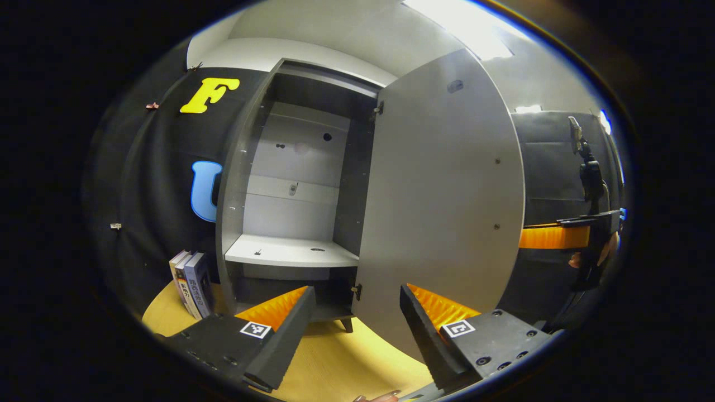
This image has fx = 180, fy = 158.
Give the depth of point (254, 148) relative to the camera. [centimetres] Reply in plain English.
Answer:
About 55.0 centimetres from the camera.
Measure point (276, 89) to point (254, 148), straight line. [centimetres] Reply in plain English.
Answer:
approx 26.3 centimetres
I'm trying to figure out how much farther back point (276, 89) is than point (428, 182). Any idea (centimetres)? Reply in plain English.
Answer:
Just about 16.3 centimetres.
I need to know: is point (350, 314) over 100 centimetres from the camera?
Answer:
no
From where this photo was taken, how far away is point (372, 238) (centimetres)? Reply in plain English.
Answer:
Depth: 43.2 centimetres.
